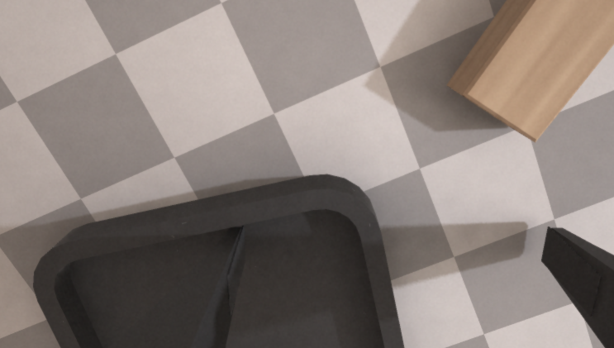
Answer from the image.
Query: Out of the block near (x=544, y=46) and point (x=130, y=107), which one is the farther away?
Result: Between the block near (x=544, y=46) and point (x=130, y=107), the object deeper in the scene is point (x=130, y=107).
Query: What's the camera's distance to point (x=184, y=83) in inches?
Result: From the look of it, point (x=184, y=83) is 5.9 in from the camera.
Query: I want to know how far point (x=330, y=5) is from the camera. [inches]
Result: The estimated depth of point (x=330, y=5) from the camera is 5.5 in.
